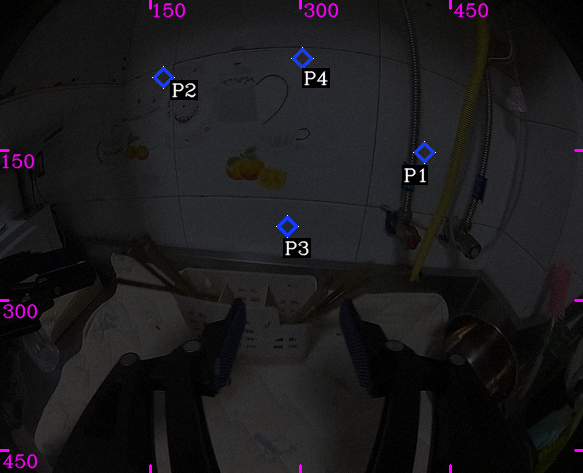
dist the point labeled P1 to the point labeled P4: 23.7 cm
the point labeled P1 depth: 28.8 cm
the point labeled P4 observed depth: 24.1 cm
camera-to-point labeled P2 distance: 25.6 cm
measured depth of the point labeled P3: 38.3 cm
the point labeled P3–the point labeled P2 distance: 36.1 cm
